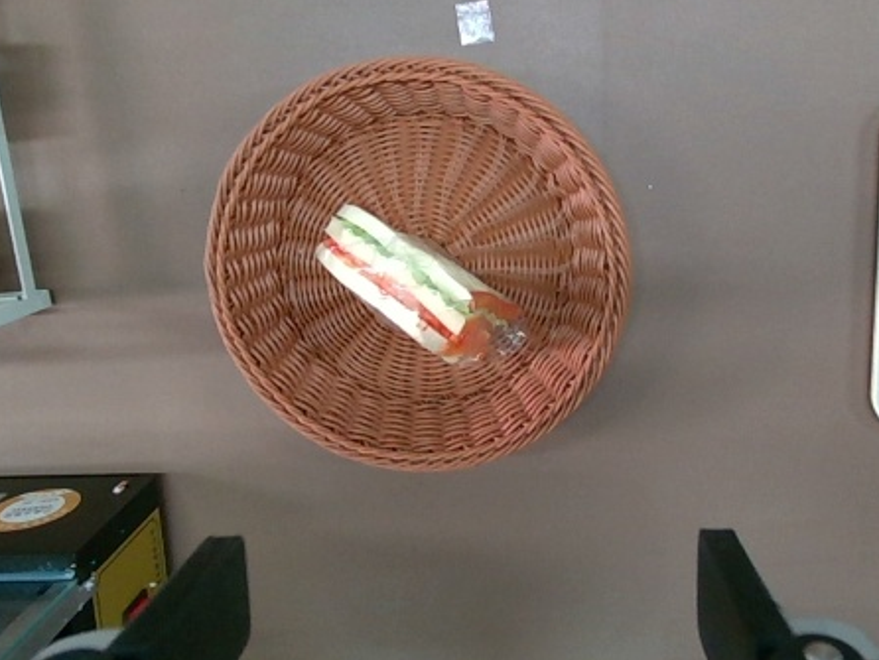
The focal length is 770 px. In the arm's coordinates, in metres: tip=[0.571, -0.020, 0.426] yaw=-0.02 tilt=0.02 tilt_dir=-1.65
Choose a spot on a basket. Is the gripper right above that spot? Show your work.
Basket: pixel (442, 144)
Going straight down, the gripper lands at: (505, 230)
Offset right in the image ≈ -0.045 m
Offset up in the image ≈ 0.063 m
Image right, in the arm's axes = (cos(yaw), sin(yaw)) = (cos(-0.02), sin(-0.02)) = (1.000, -0.020)
Image up, in the arm's axes = (-sin(yaw), cos(yaw)) = (0.020, 1.000)
Move = offset right × image right + offset up × image up = -0.045 × (1.000, -0.020) + 0.063 × (0.020, 1.000) = (-0.044, 0.064) m
New position = tip + move = (0.571, -0.020) + (-0.044, 0.064) = (0.527, 0.044) m
Distance to move = √((-0.044)² + 0.064²) = 0.078 m
Lined up (within 0.02 m)? 0.078 ≥ 0.02, so no
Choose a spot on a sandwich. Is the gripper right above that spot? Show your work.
Sandwich: pixel (414, 286)
Going straight down, the gripper lands at: (505, 230)
Offset right in the image ≈ -0.057 m
Offset up in the image ≈ -0.024 m
Image right, in the arm's axes = (cos(yaw), sin(yaw)) = (cos(-0.02), sin(-0.02)) = (1.000, -0.020)
Image up, in the arm's axes = (-sin(yaw), cos(yaw)) = (0.020, 1.000)
Move = offset right × image right + offset up × image up = -0.057 × (1.000, -0.020) + (-0.024) × (0.020, 1.000) = (-0.057, -0.023) m
New position = tip + move = (0.571, -0.020) + (-0.057, -0.023) = (0.514, -0.043) m
Distance to move = √((-0.057)² + (-0.023)²) = 0.061 m
Lined up (within 0.02 m)? 0.061 ≥ 0.02, so no
